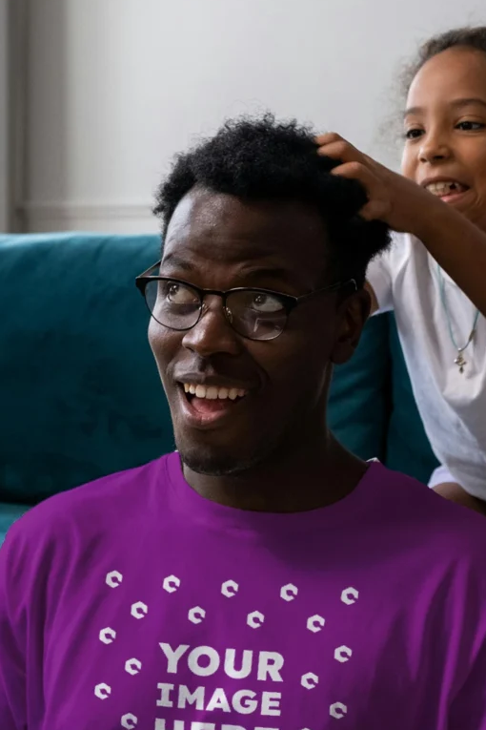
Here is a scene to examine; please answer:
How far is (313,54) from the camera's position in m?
2.97

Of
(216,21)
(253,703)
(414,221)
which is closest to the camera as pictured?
(253,703)

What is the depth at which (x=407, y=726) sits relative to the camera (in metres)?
0.85

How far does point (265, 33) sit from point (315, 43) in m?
0.16

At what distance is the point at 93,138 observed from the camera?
337cm

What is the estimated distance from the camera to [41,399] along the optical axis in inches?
77.2

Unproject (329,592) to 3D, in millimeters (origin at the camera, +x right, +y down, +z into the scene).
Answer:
(67, 177, 889)

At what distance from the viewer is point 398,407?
1826 millimetres

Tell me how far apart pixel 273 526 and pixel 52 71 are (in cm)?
276

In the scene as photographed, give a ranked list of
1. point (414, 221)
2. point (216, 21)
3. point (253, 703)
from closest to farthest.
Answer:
point (253, 703)
point (414, 221)
point (216, 21)

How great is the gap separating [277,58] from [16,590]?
232cm

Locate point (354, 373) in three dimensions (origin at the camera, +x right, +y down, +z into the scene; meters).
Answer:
(0.18, 0.01, 1.84)

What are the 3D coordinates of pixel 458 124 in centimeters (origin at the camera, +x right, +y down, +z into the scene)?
(30, -33, 157)

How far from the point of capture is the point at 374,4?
287 cm

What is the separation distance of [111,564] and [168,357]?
18cm

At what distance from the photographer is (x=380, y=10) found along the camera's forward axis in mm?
2862

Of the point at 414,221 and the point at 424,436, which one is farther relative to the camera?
the point at 424,436

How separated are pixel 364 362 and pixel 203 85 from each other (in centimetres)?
154

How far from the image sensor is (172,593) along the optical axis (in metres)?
0.91

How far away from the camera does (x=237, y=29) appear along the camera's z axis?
308 cm

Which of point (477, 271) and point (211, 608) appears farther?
point (477, 271)

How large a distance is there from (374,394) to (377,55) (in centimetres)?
133

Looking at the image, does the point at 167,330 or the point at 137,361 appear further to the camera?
the point at 137,361
